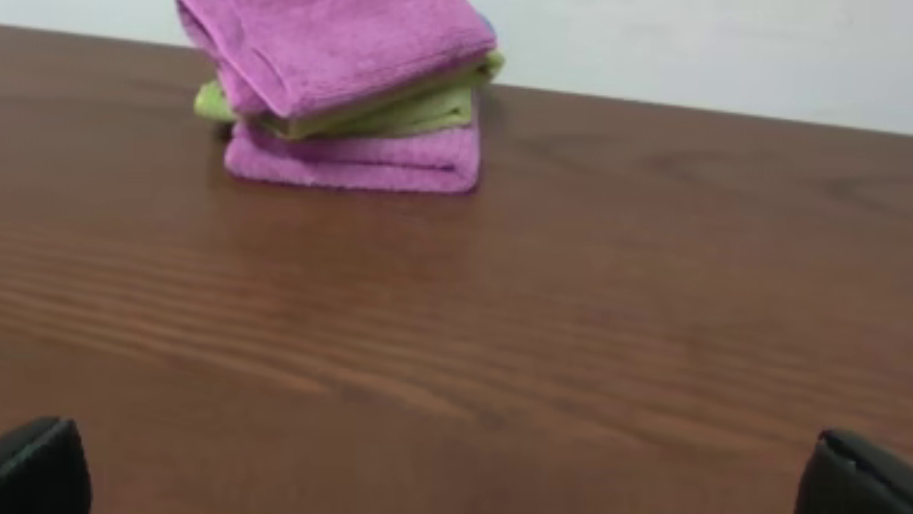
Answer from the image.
Q1. How far does the hand have to reach forward to get level with the green cloth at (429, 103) (meters)? No need to be exact. Leave out the unit.
A1. 0.39

